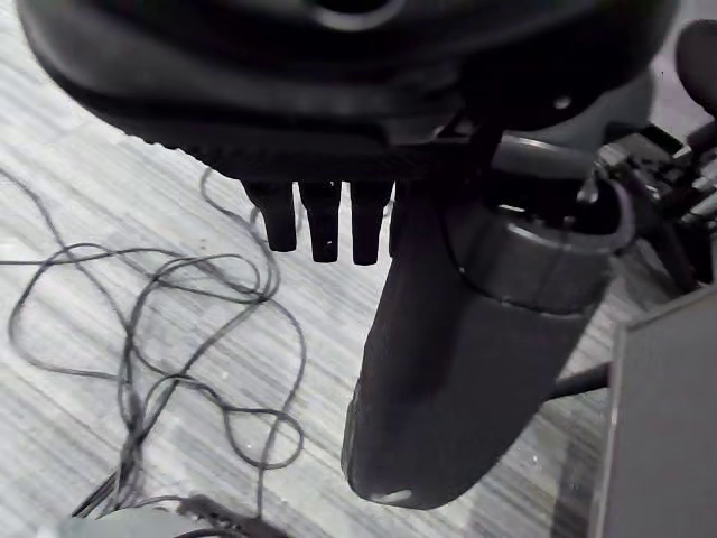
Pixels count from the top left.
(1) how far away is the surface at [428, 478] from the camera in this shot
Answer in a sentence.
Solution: The surface at [428, 478] is at a depth of 9.8 centimeters.
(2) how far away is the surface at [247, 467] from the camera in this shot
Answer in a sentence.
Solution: The surface at [247, 467] is at a depth of 55.0 centimeters.
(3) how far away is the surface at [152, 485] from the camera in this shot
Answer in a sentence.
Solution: The surface at [152, 485] is at a depth of 50.8 centimeters.
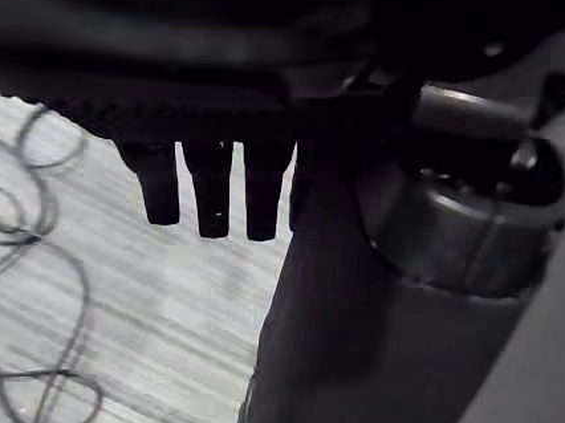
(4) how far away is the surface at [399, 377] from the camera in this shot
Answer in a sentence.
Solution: The surface at [399, 377] is at a depth of 6.8 centimeters.
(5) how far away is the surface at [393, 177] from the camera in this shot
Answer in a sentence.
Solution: The surface at [393, 177] is at a depth of 6.0 centimeters.
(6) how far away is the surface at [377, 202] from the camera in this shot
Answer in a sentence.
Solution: The surface at [377, 202] is at a depth of 6.2 centimeters.
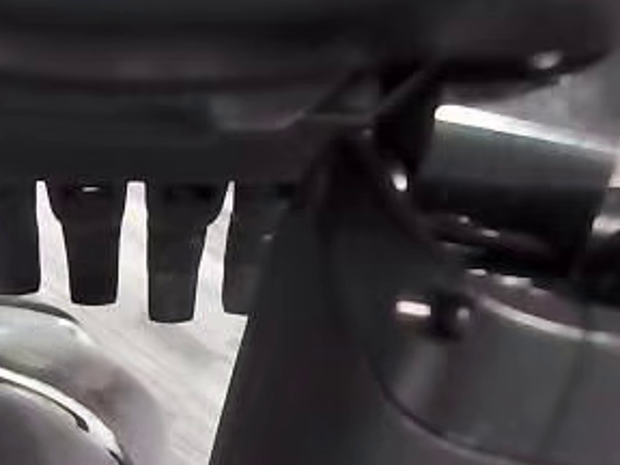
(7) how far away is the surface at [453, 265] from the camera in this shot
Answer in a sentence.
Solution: The surface at [453, 265] is at a depth of 4.6 centimeters.
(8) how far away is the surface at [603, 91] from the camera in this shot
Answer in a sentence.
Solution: The surface at [603, 91] is at a depth of 5.5 centimeters.
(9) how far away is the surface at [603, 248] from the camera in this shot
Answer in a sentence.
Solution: The surface at [603, 248] is at a depth of 5.7 centimeters.
